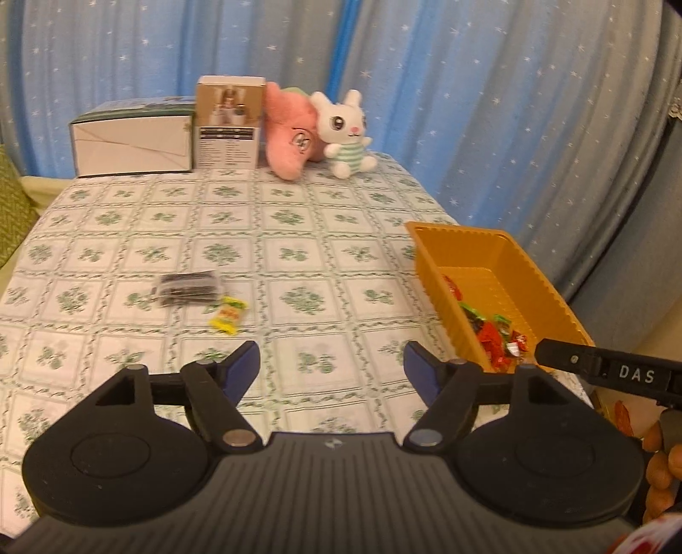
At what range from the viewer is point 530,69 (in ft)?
2.176

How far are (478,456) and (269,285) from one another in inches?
14.24

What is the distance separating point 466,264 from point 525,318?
0.137 m

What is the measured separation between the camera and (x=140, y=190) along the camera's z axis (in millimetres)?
498

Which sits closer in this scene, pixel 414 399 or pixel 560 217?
pixel 414 399

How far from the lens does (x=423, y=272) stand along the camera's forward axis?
1.421ft

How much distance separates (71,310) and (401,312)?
0.421m

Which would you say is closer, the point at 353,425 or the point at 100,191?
the point at 353,425

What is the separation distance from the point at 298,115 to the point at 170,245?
377mm

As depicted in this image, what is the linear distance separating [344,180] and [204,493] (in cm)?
66.7

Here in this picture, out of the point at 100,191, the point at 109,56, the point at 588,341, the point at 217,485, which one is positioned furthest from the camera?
the point at 109,56

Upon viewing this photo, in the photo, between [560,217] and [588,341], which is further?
[560,217]

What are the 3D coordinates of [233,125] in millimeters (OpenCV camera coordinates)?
(-194, -282, 561)

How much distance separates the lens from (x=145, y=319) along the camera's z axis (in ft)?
1.027

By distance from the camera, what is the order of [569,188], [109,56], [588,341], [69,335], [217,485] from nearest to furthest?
[217,485], [69,335], [588,341], [109,56], [569,188]

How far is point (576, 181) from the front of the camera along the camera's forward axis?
879mm

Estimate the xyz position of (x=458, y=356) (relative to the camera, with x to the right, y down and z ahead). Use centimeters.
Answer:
(15.1, 10.4, 35.1)

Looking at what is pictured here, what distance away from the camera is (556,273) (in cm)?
106.6

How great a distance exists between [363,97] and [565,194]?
820 millimetres

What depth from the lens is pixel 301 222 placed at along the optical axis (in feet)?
1.661

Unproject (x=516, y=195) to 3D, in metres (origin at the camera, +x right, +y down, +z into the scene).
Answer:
(0.670, -0.271, 1.004)

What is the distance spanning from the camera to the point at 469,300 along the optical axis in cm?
44.4

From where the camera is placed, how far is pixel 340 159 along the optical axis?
2.076 ft
